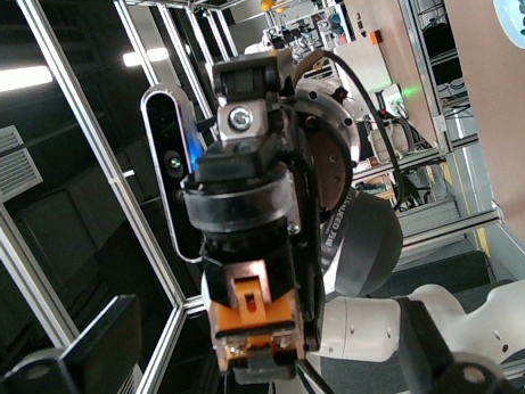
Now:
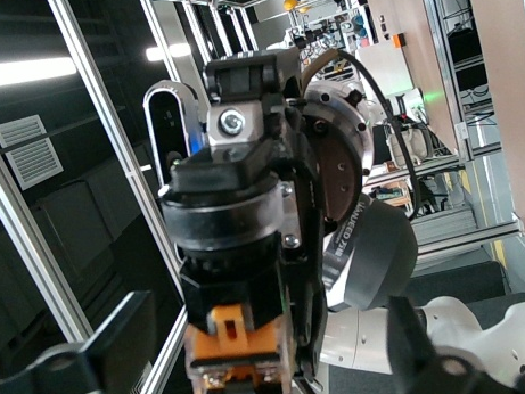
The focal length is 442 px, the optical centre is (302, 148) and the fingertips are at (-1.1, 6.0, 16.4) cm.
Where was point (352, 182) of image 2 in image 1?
[343, 173]
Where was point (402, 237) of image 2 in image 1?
[388, 225]
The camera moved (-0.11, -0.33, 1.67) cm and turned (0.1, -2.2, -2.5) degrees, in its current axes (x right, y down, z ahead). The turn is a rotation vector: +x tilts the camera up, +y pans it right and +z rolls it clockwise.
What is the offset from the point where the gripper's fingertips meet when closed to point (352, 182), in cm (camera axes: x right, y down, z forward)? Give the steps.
Match in image 1: (343, 173)
Lens distortion: small
With the camera's turn undone = (343, 173) rotated by (-0.1, 2.2, 2.5) degrees = (359, 176)
Parallax in x = 359 - 352 = 7 px, too small to triangulate
Estimated depth ≈ 27.6 cm
Right of the camera = (x - centre x) * depth / focal length = (352 - 302) * 27.6 / 442 = 3.1 cm
Down from the camera = (y - centre y) * depth / focal length = (182 - 148) * 27.6 / 442 = 2.1 cm
From the fingertips = (right, down, depth) - fingertips = (3.1, 2.1, 27.6) - (-1.1, 6.0, 16.4) = (4.2, -3.9, 11.2) cm
Would the fingertips close on that exact spot? no
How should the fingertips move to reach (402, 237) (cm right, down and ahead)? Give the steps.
Match in image 1: (388, 225)
Lens distortion: small
With the camera's turn undone = (388, 225) rotated by (-0.1, 2.2, 2.5) degrees = (402, 231)
Parallax in y = 231 - 237 = -6 px, too small to triangulate
Estimated depth ≈ 36.9 cm
Right of the camera = (x - centre x) * depth / focal length = (402 - 302) * 36.9 / 442 = 8.3 cm
Down from the camera = (y - centre y) * depth / focal length = (237 - 148) * 36.9 / 442 = 7.4 cm
From the fingertips = (right, down, depth) - fingertips = (8.3, 7.4, 36.9) - (-1.1, 6.0, 16.4) = (9.4, 1.4, 20.5) cm
Would the fingertips close on that exact spot? no
